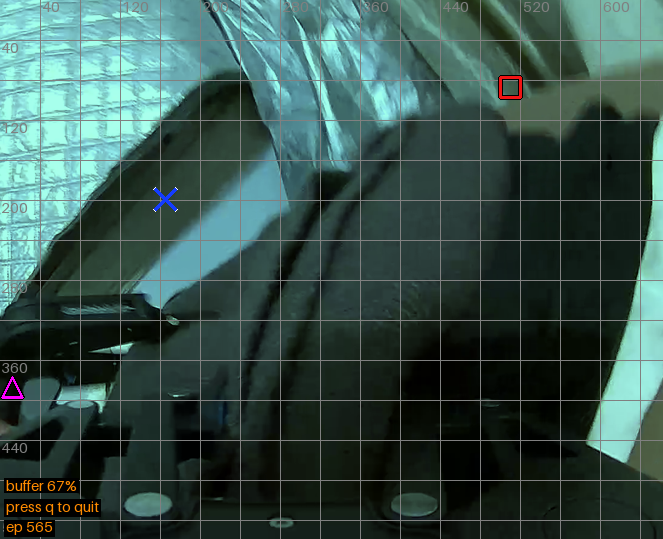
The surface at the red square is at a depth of 865 mm.
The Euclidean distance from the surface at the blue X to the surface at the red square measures 773 mm.
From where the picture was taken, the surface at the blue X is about 866 mm away.
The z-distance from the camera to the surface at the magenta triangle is 191 mm.
